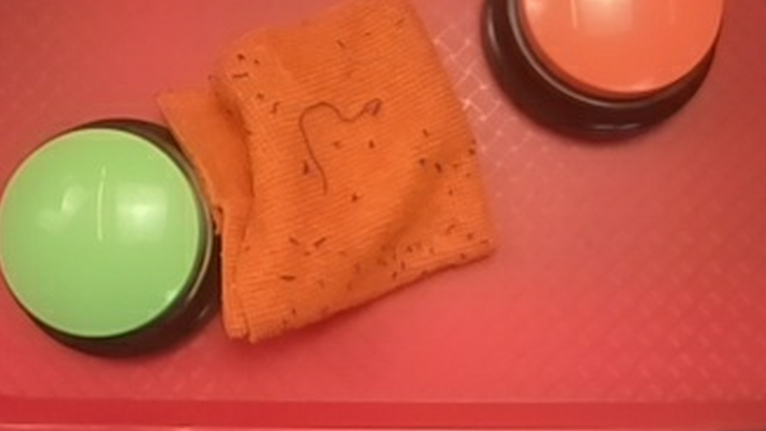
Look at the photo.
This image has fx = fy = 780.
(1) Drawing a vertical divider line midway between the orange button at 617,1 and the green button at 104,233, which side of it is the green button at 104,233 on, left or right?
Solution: Left
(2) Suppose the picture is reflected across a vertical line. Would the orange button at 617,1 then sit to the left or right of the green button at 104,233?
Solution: Left
